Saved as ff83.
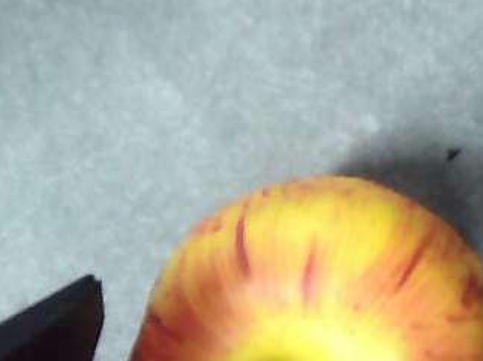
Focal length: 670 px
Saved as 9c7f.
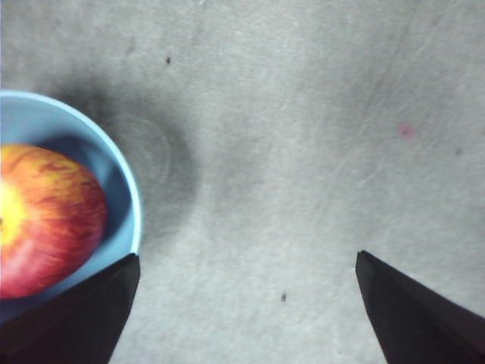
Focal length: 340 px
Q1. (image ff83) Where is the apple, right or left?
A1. right

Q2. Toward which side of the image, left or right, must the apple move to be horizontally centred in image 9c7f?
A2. right

